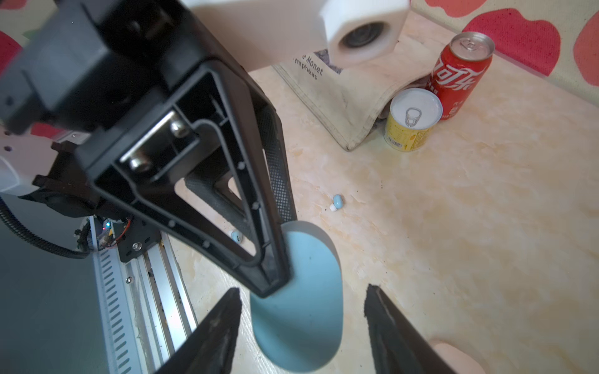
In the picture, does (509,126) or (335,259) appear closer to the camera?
(335,259)

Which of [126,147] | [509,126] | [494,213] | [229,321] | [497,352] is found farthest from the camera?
[509,126]

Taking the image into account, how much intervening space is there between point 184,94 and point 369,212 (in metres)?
0.316

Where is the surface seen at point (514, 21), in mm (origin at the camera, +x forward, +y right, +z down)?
(408, 418, -290)

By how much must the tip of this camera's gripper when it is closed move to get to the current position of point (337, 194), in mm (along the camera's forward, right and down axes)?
(258, 61, -28)

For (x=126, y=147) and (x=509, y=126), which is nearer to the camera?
(x=126, y=147)

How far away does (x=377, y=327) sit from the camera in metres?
0.085

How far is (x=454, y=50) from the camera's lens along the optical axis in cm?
29.2

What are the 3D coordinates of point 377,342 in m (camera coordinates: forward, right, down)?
(0.084, 0.031, 0.061)

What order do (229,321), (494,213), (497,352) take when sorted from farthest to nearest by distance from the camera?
(494,213), (497,352), (229,321)

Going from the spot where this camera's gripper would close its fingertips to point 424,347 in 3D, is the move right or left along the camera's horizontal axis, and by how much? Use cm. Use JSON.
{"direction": "right", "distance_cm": 3.7}

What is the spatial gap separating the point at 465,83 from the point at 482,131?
110mm

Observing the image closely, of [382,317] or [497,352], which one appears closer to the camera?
[382,317]

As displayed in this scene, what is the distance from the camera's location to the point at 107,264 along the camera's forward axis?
1.186ft

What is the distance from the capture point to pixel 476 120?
373mm

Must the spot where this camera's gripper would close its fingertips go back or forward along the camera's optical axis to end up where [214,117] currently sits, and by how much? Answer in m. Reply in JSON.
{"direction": "back", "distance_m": 0.023}

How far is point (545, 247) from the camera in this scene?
0.285 metres

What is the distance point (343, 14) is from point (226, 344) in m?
0.132

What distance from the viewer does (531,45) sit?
1.336 ft

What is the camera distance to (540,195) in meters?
0.311

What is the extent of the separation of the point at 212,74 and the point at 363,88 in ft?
1.066

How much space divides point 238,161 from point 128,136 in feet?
0.112

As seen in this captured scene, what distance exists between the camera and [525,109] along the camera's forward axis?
0.368 m

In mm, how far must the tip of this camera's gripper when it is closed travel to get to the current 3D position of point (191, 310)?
307

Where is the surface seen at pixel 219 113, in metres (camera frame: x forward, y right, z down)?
(0.071, -0.028, -0.021)

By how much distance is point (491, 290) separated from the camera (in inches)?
10.82
